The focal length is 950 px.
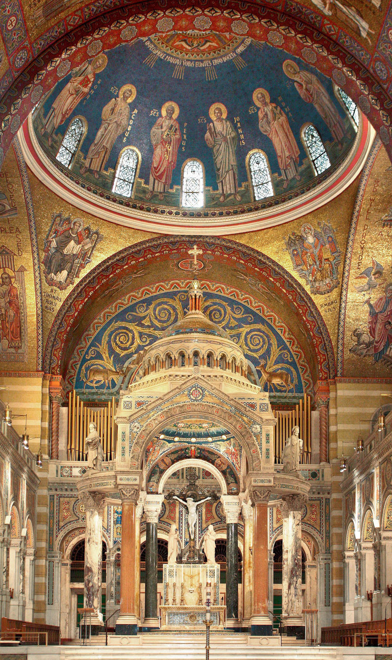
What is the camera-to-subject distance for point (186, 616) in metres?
33.8

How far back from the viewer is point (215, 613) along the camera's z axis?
112 feet

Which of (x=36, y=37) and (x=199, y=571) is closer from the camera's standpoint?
(x=36, y=37)

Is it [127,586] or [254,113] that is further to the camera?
[254,113]

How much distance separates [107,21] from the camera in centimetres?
2664

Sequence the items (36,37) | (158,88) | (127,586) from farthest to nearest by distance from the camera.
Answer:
(158,88), (127,586), (36,37)

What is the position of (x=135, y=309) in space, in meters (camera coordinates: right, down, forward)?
(-2.66, -0.92, 42.22)

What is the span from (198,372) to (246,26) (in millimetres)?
11412

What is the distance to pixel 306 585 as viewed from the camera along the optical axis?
3953 centimetres

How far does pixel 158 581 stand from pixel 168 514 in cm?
287

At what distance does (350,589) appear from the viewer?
37.0 m

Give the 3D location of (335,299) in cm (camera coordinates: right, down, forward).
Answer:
(572, -126, 3925)

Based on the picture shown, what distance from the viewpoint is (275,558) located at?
41.2 m

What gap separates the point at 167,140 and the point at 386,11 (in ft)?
54.4

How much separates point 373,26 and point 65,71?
855 centimetres

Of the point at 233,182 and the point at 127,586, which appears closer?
the point at 127,586

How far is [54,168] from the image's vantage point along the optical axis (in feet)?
119

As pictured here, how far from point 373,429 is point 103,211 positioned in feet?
45.1

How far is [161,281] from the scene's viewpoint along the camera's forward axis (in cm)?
4225

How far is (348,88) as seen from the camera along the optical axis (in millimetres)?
26828

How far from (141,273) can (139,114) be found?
6.79 metres

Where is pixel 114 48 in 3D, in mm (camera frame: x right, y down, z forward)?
(-2961, -10306, 34875)

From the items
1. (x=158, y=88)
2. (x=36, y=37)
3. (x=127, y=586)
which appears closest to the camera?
(x=36, y=37)
